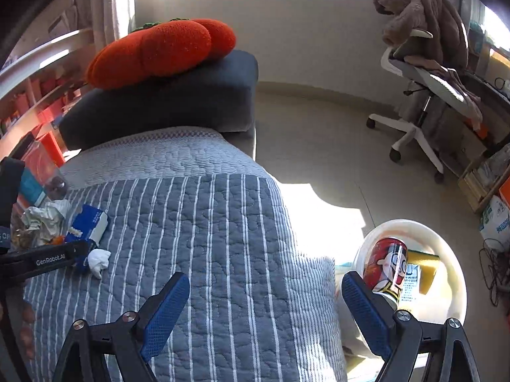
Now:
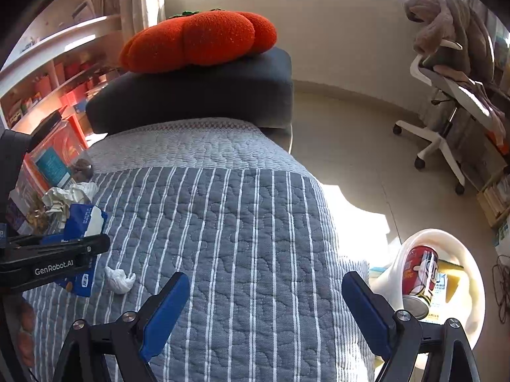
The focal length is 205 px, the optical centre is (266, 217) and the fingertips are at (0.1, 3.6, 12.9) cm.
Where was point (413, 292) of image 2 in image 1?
[377, 287]
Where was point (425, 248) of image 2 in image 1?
[391, 241]
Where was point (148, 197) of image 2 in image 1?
[114, 210]
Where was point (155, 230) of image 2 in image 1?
[120, 241]
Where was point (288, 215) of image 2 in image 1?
[242, 218]
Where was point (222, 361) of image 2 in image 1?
[184, 364]
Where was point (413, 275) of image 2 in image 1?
[377, 269]
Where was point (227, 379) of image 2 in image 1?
[191, 381]
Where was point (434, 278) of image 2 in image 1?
[402, 271]
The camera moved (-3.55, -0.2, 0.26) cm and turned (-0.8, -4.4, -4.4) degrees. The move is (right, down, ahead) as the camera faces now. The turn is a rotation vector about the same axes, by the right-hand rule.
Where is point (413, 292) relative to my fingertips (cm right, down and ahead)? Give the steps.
Same point in image 1: (377, 287)
Lens distortion: too large to triangulate
Depth by eye ~ 16.0 cm
Right of the camera ~ 15.2 cm
Down from the camera ~ 7.7 cm
From the fingertips = (right, down, depth) - fingertips = (15.2, 7.7, 16.0) - (0.1, 3.6, 12.9) = (15.1, 4.1, 3.1) cm
Is that point where the fingertips would close? no
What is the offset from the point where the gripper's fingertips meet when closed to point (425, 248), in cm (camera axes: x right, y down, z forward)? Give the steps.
Same point in image 1: (391, 241)
Lens distortion: too large to triangulate
Depth by eye ~ 19.4 cm
Right of the camera ~ 19.6 cm
Down from the camera ~ 3.8 cm
From the fingertips = (right, down, depth) - fingertips = (19.6, 3.8, 19.4) - (0.1, 3.6, 12.9) = (19.5, 0.2, 6.5) cm
Is that point where the fingertips would close? no
